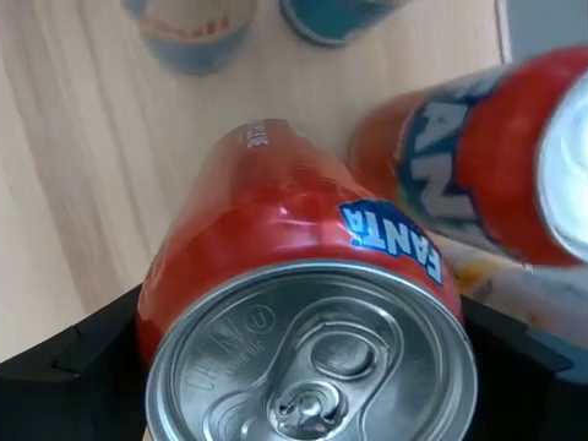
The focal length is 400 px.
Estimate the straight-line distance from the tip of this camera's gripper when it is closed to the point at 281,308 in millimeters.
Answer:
41

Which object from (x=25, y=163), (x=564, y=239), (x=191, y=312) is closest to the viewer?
(x=191, y=312)

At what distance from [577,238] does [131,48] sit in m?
0.231

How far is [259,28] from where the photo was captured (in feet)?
0.658

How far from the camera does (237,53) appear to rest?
200 millimetres

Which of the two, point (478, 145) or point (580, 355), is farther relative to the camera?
point (478, 145)

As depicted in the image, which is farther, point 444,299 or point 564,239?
point 564,239

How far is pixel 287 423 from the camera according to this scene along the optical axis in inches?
2.92

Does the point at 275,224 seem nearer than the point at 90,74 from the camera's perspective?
Yes

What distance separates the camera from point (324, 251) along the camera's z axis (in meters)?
0.065

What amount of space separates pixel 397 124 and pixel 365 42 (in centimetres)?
7.2

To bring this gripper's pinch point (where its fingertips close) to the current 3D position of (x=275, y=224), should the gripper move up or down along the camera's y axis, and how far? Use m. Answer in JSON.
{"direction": "up", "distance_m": 0.018}

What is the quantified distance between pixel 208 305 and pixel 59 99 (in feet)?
0.713

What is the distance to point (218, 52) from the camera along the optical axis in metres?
0.161

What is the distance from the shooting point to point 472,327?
0.081 metres

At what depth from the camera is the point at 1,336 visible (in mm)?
235

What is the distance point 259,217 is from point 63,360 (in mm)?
39

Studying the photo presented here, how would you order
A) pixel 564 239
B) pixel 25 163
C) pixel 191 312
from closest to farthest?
pixel 191 312 → pixel 564 239 → pixel 25 163

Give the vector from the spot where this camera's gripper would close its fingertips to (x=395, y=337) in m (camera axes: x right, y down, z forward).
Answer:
(0.019, 0.002, -0.036)

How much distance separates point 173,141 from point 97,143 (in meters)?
0.064

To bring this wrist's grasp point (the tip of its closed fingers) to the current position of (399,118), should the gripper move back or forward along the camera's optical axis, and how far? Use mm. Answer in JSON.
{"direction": "forward", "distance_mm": 58}

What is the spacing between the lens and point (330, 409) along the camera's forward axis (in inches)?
2.97

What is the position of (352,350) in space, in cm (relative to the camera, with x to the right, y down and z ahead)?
(1.0, 2.4, 7.4)

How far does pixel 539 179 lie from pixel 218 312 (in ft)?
0.293

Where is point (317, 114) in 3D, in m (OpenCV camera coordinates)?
(0.012, -0.056, 0.215)

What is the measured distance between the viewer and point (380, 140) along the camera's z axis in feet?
0.586

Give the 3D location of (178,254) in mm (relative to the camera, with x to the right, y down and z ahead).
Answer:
(-21, 6, 71)
